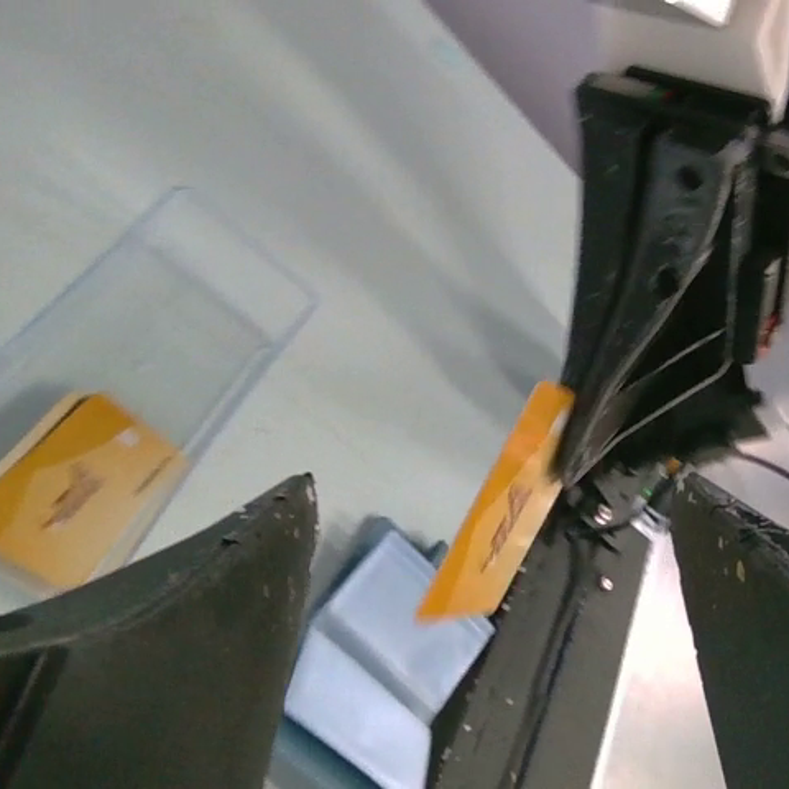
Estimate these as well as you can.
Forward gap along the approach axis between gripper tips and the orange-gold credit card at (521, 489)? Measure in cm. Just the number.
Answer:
4.4
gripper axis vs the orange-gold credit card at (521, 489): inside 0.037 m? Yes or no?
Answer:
No.
